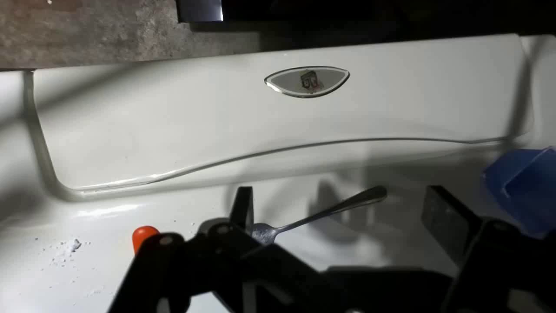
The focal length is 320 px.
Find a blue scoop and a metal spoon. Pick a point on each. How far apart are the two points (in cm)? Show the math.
Blue scoop: pixel (522, 188), depth ≈ 35.9 cm
Metal spoon: pixel (322, 214), depth ≈ 33.7 cm
Gap in the image plane ≈ 22.9 cm
Depth gap = 35.9 - 33.7 = 2.2 cm
Distance = √(gap in the image plane² + depth gap²) = √(22.9² + 2.2²) = 23.0 cm
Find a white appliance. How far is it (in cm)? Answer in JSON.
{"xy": [182, 200], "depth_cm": 31.3}
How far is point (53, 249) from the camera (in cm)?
29.9
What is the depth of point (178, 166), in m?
0.320
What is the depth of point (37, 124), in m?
0.317
